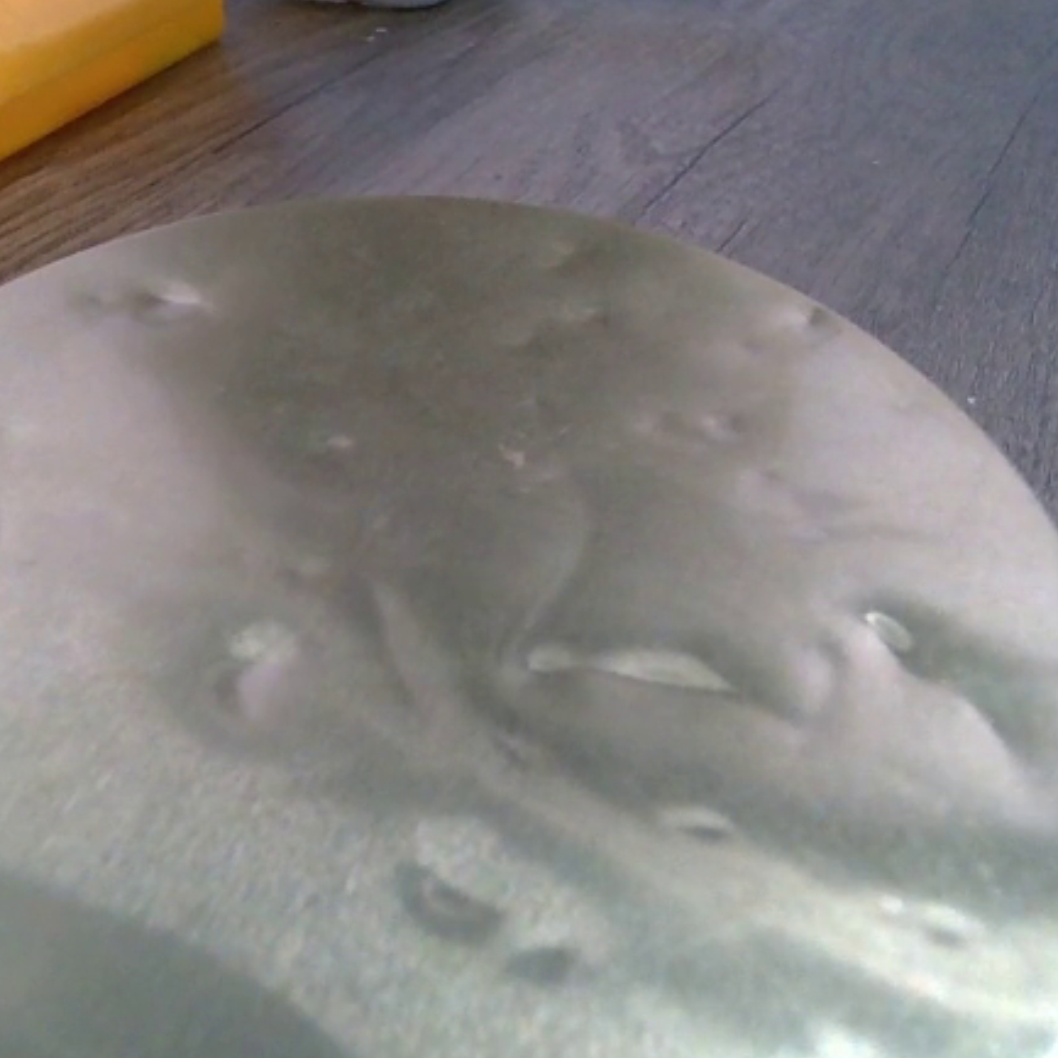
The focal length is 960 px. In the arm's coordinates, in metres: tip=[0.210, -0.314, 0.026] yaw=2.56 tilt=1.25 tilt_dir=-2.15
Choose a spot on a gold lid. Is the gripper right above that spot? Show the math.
Gold lid: at (379, 660)
Going straight down, the gripper lands at: (394, 845)
Gap right in the image ≈ -0.001 m
Gap up in the image ≈ -0.015 m, ignoring height (the point only appears above the landing spot because of the viewpoint)
Image right, in the arm's axes = (cos(yaw), sin(yaw)) = (cos(2.56), sin(2.56)) = (-0.836, 0.549)
Image up, in the arm's axes = (-sin(yaw), cos(yaw)) = (-0.549, -0.836)
Move = gap right * image right + gap up * image up = -0.001 * (-0.836, 0.549) + (-0.015) * (-0.549, -0.836) = (0.009, 0.012) m
Goal = tip + move = (0.210, -0.314) + (0.009, 0.012) = (0.219, -0.302) m
Length of the move = sqrt(0.009^2 + 0.012^2) = 0.015 m
Lined up (within 0.02 m)? 0.015 < 0.02, so yes
